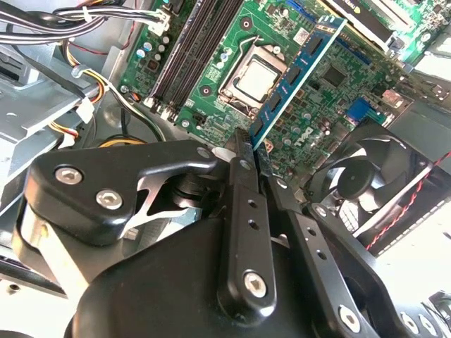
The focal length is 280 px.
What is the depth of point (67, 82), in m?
0.225
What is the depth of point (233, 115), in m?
0.306
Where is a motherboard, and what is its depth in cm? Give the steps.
Pixel: (338, 78)
Endpoints: (136, 93), (429, 93)
Apparent span = 429 - 136 = 293 px
Actual span: about 27.3 cm
Depth = focal length * actual span / apparent span = 280 * 27.3 / 293 = 26.1 cm
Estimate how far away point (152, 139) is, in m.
0.327
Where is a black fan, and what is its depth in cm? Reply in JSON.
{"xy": [366, 177], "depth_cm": 22.1}
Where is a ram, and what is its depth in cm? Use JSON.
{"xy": [296, 67], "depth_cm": 14.8}
